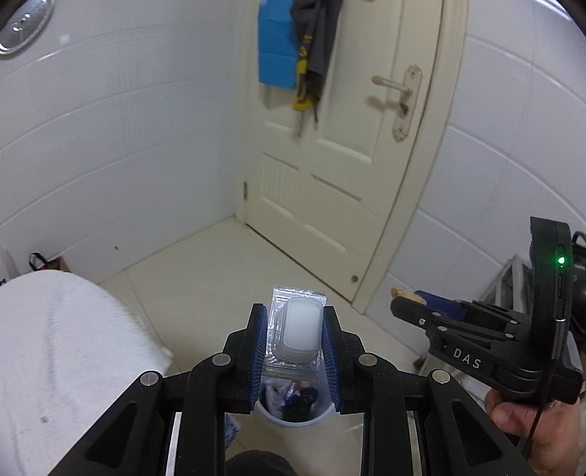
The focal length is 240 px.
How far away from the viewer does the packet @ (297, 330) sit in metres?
0.11

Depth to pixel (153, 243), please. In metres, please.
0.90

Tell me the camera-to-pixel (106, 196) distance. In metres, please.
0.70

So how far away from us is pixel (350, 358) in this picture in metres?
0.08

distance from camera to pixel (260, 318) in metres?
0.10

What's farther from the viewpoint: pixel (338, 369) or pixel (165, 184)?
pixel (165, 184)

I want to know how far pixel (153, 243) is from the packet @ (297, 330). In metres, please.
0.98

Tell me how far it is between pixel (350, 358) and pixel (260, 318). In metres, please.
0.04

